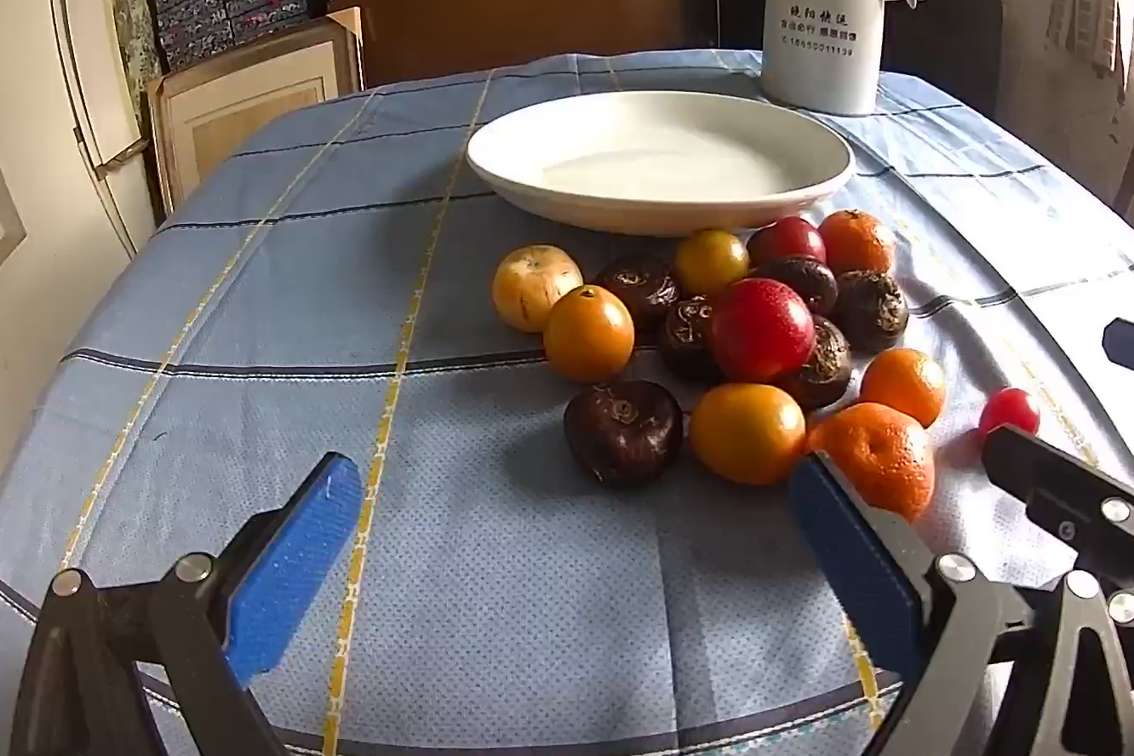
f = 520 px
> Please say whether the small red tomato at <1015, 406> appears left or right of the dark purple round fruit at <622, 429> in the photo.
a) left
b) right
b
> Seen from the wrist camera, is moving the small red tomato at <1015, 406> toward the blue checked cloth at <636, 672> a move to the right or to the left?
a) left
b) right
a
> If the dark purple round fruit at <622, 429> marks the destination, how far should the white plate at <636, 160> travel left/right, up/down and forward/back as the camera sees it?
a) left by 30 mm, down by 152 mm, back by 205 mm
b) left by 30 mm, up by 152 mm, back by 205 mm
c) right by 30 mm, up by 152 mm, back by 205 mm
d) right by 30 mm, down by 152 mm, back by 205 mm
a
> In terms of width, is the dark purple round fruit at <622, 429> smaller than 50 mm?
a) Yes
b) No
a
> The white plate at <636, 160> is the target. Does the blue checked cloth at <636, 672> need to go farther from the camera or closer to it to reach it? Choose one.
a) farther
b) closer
a
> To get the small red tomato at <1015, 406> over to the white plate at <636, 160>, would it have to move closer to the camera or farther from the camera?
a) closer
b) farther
b
